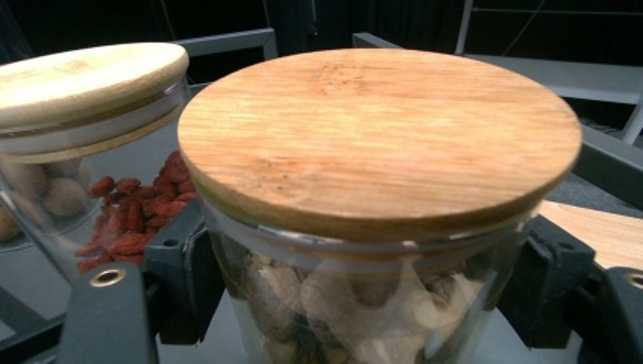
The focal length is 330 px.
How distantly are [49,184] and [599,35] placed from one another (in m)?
1.902

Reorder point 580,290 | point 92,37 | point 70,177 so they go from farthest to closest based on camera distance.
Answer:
point 92,37
point 70,177
point 580,290

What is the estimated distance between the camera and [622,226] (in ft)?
1.037

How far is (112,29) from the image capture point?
1.154m

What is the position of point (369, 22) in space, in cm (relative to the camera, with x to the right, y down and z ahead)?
(25.1, -82.2, 167.3)

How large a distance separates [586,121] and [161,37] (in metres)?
2.054

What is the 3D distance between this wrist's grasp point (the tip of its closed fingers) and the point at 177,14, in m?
1.408

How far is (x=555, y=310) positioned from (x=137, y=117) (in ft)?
0.361

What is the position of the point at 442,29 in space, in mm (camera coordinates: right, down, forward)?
(591, -743, 1584)

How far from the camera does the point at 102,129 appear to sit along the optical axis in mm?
84

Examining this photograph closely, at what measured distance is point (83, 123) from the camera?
0.081 metres

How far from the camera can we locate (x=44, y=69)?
0.101 m

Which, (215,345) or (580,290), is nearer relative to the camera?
(580,290)

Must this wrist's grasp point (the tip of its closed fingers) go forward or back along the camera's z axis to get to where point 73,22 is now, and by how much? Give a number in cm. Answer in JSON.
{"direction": "forward", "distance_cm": 97.2}

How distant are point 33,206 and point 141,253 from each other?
0.032 meters

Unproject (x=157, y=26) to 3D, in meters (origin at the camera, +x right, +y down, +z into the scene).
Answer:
(-0.611, -0.587, 1.224)

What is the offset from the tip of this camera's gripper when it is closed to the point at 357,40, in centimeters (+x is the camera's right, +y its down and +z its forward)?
(2.0, -11.9, 14.3)

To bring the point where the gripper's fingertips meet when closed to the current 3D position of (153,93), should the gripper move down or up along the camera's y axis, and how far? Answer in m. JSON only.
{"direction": "up", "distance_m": 0.033}

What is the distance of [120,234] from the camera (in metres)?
0.105

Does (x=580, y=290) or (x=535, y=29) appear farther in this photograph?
(x=535, y=29)

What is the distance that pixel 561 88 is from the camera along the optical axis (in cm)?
144.8

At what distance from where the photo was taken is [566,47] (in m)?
1.451

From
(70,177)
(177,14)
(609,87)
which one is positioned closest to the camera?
(70,177)

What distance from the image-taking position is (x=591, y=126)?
5.492 ft

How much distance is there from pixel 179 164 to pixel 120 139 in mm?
23

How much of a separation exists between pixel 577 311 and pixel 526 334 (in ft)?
0.037

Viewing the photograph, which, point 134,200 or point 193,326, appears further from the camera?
point 134,200
